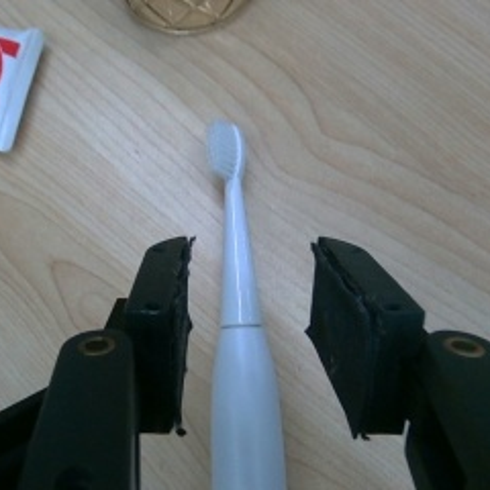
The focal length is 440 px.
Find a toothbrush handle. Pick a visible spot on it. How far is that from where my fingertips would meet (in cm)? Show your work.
Where the fingertips would meet: pixel (248, 278), depth: about 11.2 cm
Toothbrush handle: pixel (248, 468), depth: about 14.4 cm
Ahead = object depth - fingertip depth = 14.4 - 11.2 = 3.2 cm
Right of the fingertips: about 0.3 cm
Down from the fingertips: about 6.4 cm
Straight-line distance = sqrt(ahead^2 + right^2 + down^2) = sqrt(3.2^2 + 0.3^2 + 6.4^2) = 7.2 cm
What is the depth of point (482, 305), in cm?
16.7
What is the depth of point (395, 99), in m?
0.190
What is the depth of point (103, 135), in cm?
19.6
